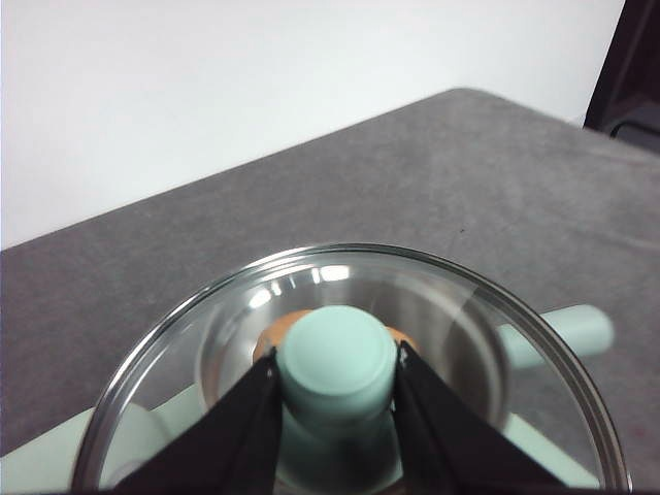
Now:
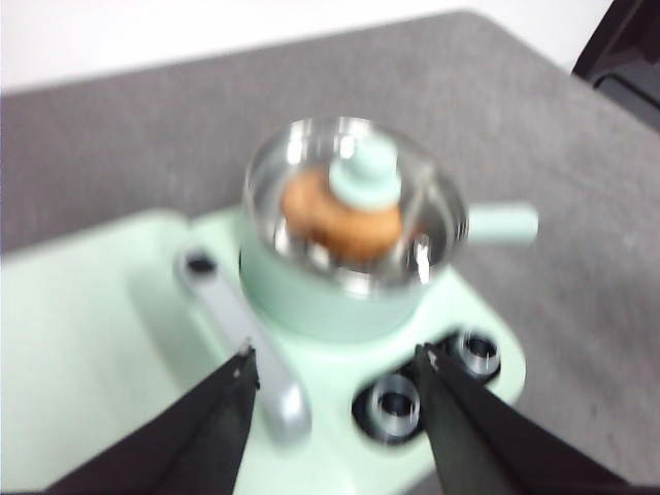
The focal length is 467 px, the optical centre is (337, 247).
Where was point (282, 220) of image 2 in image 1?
hidden
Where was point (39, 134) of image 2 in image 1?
[6, 302]
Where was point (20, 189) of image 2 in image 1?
out of view
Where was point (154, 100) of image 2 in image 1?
[135, 241]
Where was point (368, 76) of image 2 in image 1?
[367, 172]
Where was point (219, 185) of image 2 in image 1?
hidden
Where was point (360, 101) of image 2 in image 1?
[361, 200]
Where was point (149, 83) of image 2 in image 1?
[130, 223]
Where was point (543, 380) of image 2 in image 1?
out of view
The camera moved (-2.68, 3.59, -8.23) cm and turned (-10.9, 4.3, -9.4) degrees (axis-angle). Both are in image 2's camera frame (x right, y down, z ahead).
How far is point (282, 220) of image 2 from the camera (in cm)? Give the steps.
Same point in image 1: hidden, so can't triangulate
Depth by eye ≈ 33.5 cm
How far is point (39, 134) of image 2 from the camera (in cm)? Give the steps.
Same point in image 1: (6, 302)
Lens distortion: small
With the camera's turn undone = (6, 302) rotated by (10.9, -4.3, 9.4) degrees = (-50, 152)
Parallax in x = -50 - 39 = -89 px
Pixels from centre = -50 - 337 = -387 px
Depth = (focal length · move right - pixels from centre · move ahead) / parallax = (467 · (-2.68) - (-387) · (-8.23)) / (-89) = (-1251.56 - 3185.01) / (-89) = -4436.57 / (-89) = 49.8 cm
